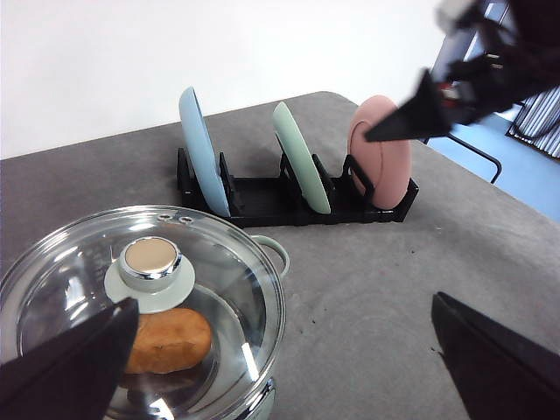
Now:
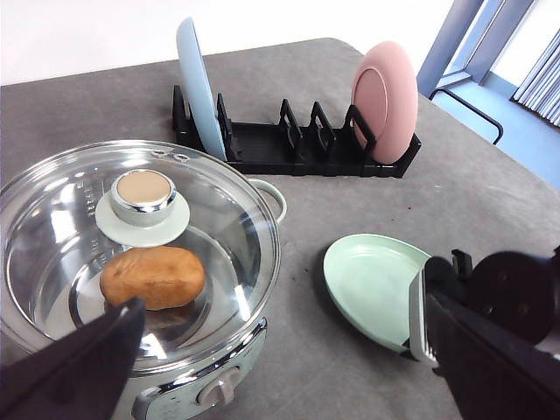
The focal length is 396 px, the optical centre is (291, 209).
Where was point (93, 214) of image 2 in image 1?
[102, 280]
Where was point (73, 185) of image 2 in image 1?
[82, 253]
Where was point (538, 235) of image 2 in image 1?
[544, 272]
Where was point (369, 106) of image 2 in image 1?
[365, 155]
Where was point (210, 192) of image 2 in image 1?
[215, 250]
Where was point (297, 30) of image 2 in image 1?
[292, 86]
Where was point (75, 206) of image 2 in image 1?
[84, 271]
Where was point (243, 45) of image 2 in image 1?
[242, 103]
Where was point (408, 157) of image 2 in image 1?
[407, 201]
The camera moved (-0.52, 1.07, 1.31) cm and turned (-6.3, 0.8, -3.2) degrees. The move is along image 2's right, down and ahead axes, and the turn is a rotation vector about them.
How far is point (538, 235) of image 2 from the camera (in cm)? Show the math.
Same point in image 1: (544, 272)
Lens distortion: small
With the camera's turn undone = (544, 272) rotated by (6.3, -0.8, 3.2) degrees = (530, 241)
Disparity in x = 530 - 538 = -8 px, too small to triangulate
Depth by eye ≈ 72.7 cm
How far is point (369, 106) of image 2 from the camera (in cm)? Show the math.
Same point in image 1: (365, 155)
Lens distortion: small
With the camera's turn undone = (365, 155) rotated by (6.3, -0.8, 3.2) degrees = (365, 114)
Disparity in y = 114 - 106 = 8 px, too small to triangulate
Depth by eye ≈ 67.5 cm
